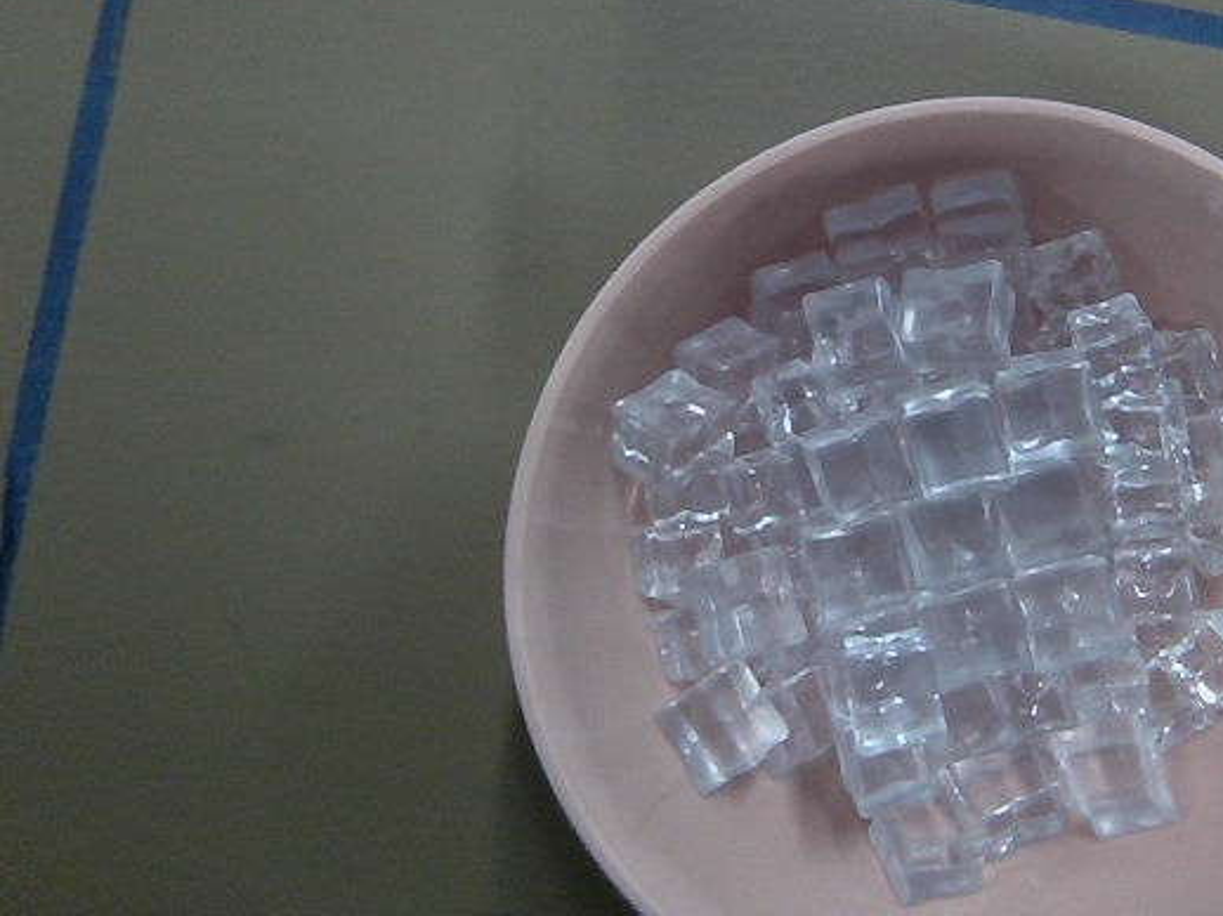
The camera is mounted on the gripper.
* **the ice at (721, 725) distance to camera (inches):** 11.0
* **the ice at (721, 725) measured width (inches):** 1.0
